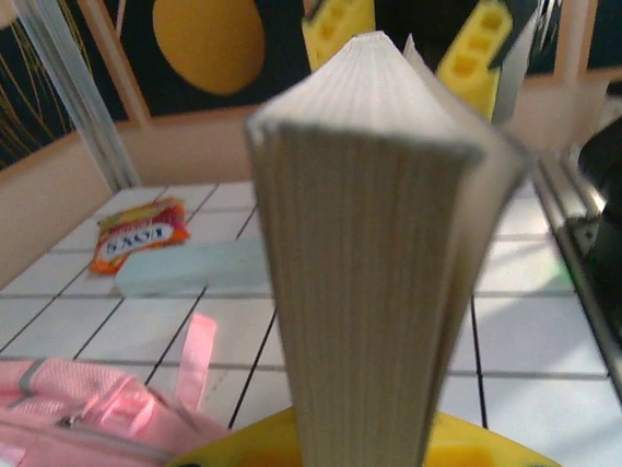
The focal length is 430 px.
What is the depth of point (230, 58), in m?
0.68
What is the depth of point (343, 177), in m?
0.04
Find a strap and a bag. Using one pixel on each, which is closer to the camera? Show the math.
Strap: pixel (198, 349), depth ≈ 41.3 cm
Bag: pixel (89, 434), depth ≈ 31.2 cm
Depths: 31.2 < 41.3
Closer: bag
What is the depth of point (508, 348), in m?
0.38
